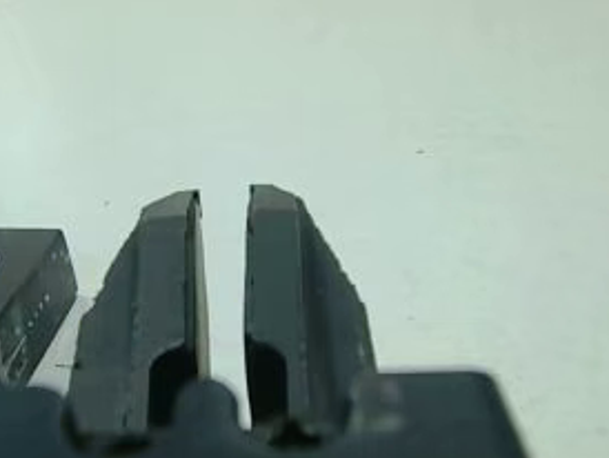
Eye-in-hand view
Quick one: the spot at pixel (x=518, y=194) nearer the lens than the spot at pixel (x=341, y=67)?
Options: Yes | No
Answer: Yes
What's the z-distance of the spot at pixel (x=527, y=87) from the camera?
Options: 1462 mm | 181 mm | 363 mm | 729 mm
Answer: 363 mm
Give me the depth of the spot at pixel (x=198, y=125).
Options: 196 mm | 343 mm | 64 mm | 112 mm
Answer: 343 mm
